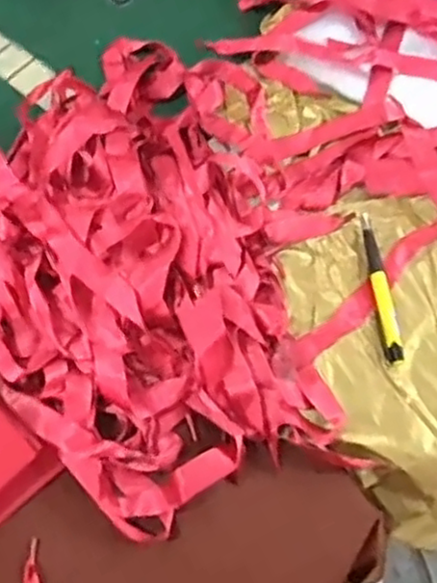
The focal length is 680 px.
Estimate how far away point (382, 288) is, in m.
0.529
